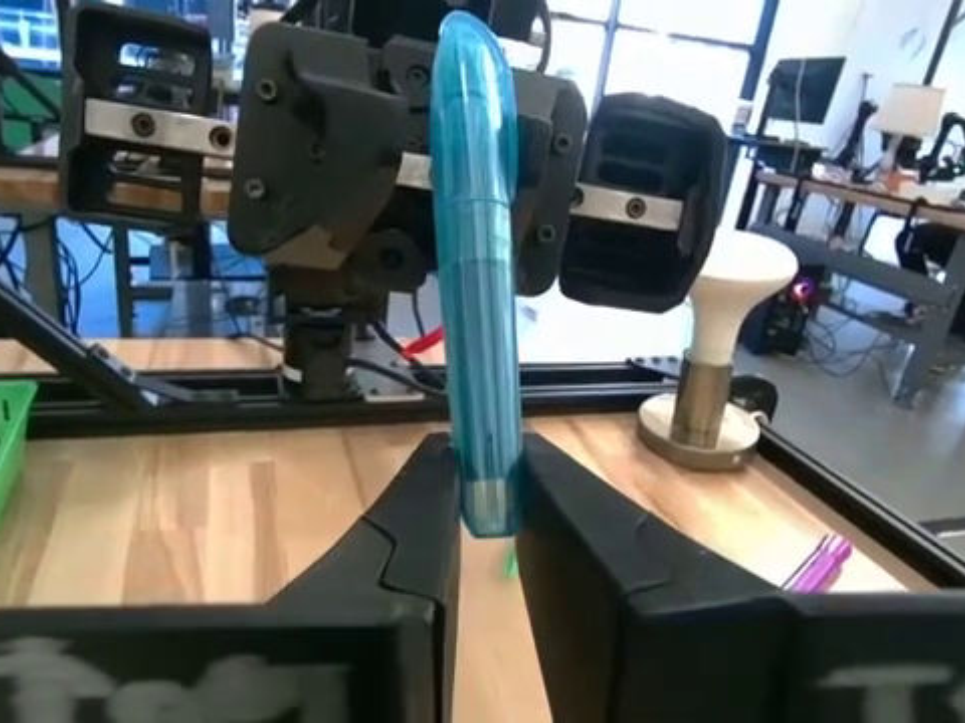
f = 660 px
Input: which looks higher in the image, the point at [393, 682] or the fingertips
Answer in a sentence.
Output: The fingertips are higher in the image.
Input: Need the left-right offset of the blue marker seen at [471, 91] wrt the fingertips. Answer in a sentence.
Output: The TCP must translate sideways to align with the blue marker seen at [471, 91], by 0.5cm to the left.
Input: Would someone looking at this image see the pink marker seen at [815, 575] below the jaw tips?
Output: Yes.
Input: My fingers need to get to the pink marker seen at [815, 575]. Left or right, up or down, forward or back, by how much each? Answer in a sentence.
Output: Using the gripper's own axes, the move from the fingertips to the pink marker seen at [815, 575] is 22.0cm to the right, 20.8cm down and 22.8cm forward.
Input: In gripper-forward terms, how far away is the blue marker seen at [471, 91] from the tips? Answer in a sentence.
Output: Along where the gripper points, the separation between its tips and the blue marker seen at [471, 91] is 1.0cm.
